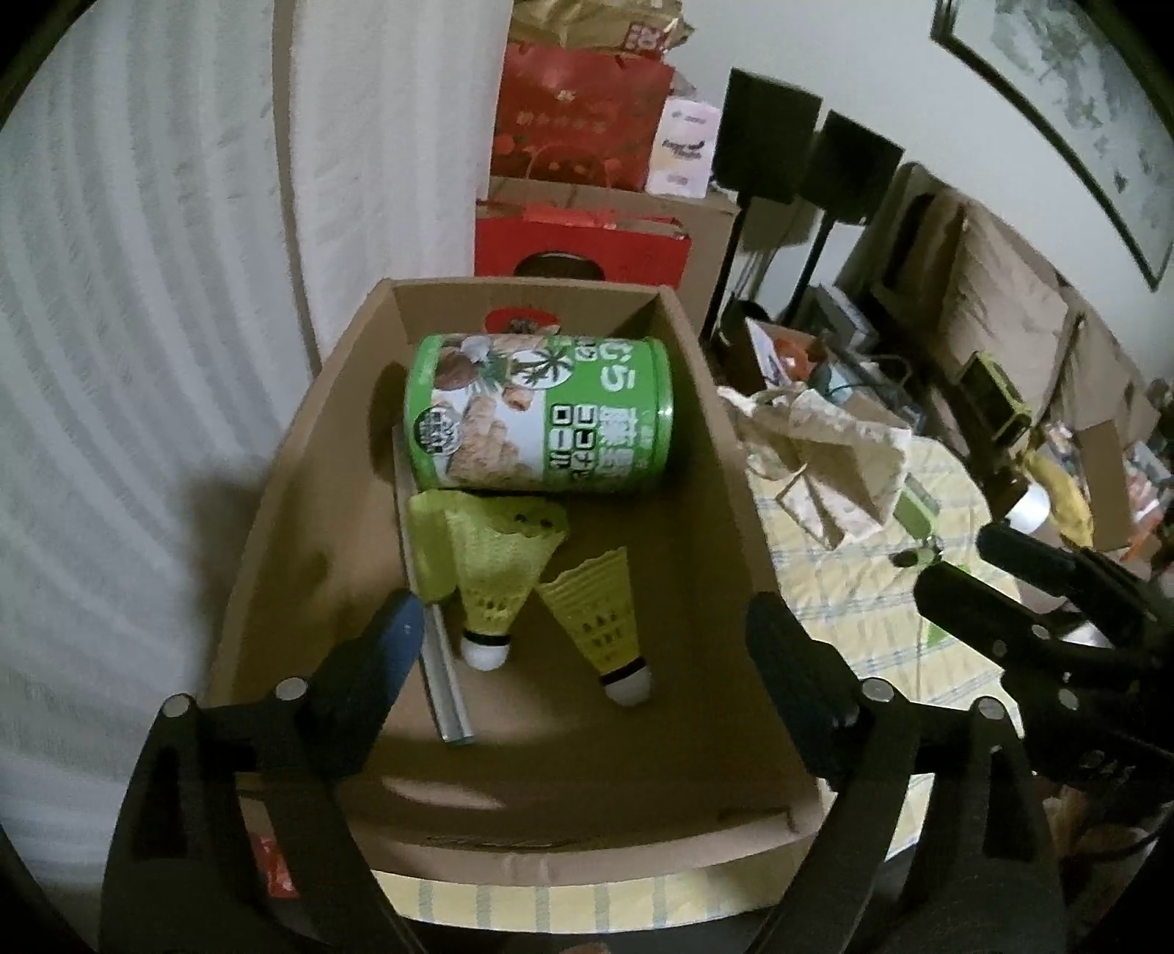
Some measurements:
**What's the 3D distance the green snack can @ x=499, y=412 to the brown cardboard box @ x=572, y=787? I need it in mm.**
199 millimeters

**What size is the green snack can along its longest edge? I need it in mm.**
143 millimeters

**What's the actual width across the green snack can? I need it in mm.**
89 millimeters

